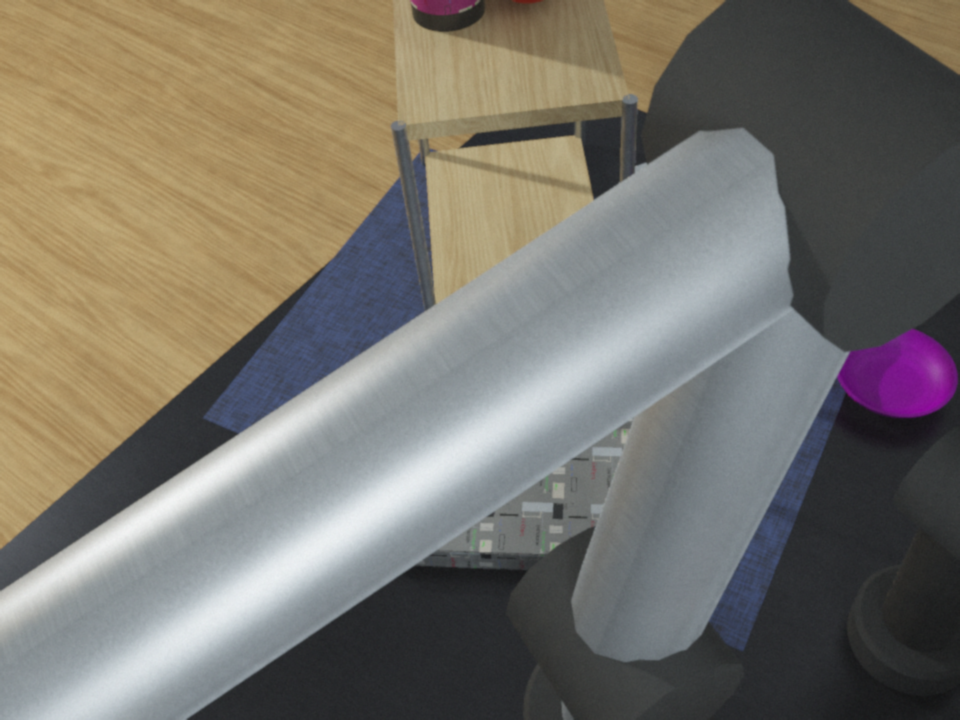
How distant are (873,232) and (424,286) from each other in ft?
1.85

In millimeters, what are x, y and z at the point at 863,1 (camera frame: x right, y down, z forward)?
(1020, -953, 2851)

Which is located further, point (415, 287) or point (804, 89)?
point (415, 287)

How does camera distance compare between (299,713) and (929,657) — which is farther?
(299,713)

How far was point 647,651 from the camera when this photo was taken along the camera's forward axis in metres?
0.58

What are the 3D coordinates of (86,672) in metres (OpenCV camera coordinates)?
(-0.129, 0.102, 0.351)

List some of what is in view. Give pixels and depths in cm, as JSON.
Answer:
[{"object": "bowl", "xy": [900, 376], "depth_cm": 91.8}]

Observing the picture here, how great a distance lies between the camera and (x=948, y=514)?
0.61 meters

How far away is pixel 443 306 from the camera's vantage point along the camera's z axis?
0.38 metres

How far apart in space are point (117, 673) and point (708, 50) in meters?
0.30

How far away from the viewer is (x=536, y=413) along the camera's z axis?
364 mm

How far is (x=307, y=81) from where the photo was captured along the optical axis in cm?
282.9

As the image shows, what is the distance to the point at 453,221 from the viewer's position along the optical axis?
1067mm

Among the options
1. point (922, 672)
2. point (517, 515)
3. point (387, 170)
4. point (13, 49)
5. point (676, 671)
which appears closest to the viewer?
point (676, 671)

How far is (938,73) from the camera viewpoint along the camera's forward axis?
366 millimetres

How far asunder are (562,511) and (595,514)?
26 mm

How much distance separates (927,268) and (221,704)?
23.88 inches

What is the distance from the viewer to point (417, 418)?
0.36 m
